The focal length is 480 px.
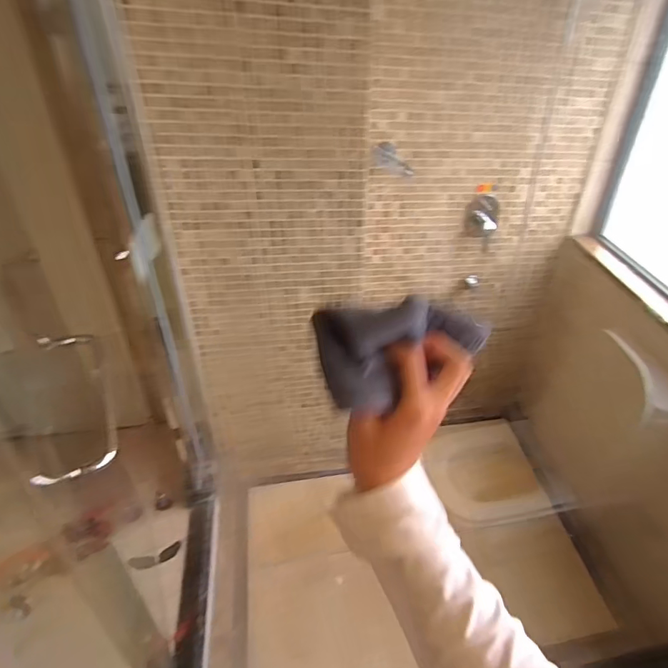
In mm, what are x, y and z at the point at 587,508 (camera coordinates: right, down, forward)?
(851, 584, 1500)

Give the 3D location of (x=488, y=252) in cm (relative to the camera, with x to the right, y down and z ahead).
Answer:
(53.1, -27.5, 159.4)

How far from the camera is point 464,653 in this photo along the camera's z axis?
0.343m

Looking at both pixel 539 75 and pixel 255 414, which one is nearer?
pixel 539 75

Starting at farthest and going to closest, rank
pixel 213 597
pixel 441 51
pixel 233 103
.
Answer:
pixel 213 597
pixel 441 51
pixel 233 103

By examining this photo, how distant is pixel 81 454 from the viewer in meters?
1.574

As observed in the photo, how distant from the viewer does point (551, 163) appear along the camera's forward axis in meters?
1.450

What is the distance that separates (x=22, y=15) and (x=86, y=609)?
1.564 metres

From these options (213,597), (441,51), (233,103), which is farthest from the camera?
(213,597)

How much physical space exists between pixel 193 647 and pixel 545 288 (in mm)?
1569

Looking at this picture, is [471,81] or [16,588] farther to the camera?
[16,588]

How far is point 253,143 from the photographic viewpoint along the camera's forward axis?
1.223m

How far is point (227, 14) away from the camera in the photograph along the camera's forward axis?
1.074 metres

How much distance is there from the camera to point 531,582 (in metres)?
1.442

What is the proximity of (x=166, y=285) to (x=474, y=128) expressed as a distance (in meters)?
0.994

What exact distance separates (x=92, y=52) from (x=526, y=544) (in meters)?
1.711

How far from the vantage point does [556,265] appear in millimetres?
1648

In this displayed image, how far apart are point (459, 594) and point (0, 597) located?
1614 mm

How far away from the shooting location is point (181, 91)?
114.8 centimetres

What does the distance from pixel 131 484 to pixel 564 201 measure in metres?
1.706

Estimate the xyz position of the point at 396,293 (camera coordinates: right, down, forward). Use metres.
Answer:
(0.226, -0.135, 1.653)

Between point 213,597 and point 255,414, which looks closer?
point 213,597

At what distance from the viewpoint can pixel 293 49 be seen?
1118 mm
